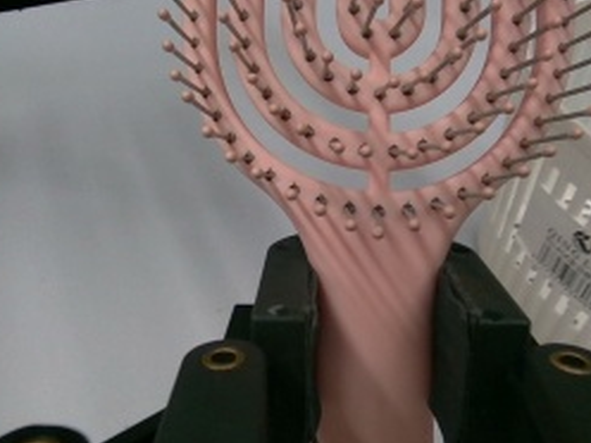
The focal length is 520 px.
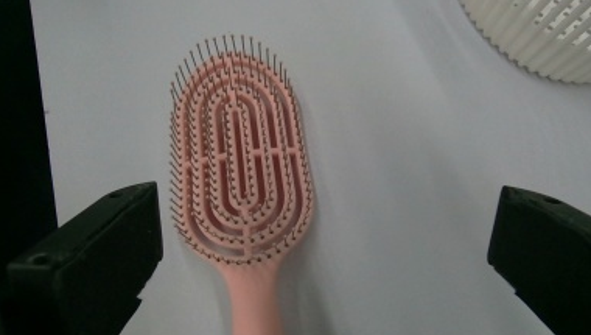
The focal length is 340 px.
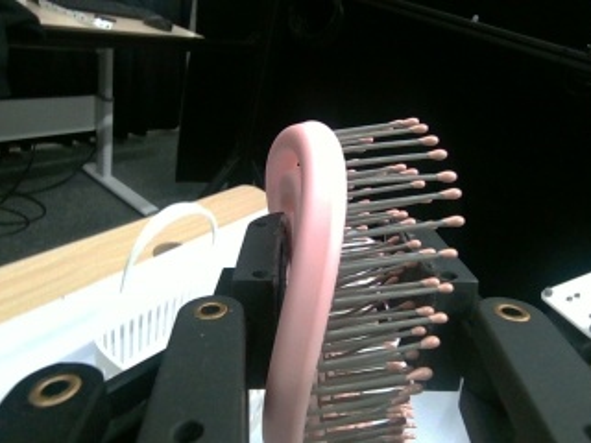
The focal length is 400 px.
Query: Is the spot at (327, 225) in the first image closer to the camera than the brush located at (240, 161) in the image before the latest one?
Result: Yes.
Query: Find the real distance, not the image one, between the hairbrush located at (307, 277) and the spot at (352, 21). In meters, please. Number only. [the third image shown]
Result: 1.49
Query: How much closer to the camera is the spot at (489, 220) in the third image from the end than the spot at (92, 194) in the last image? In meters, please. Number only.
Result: 1.50
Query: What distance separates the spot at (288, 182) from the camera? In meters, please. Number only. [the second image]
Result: 0.18
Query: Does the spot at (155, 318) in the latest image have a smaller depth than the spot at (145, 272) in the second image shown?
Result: No.
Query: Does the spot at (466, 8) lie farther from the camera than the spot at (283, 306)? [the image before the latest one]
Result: Yes.
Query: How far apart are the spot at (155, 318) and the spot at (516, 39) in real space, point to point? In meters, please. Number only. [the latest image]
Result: 1.18
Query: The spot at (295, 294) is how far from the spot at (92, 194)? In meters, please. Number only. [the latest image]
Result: 1.87
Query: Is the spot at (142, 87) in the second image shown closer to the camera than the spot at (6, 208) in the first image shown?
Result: Yes.
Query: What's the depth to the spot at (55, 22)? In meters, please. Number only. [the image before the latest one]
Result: 0.22
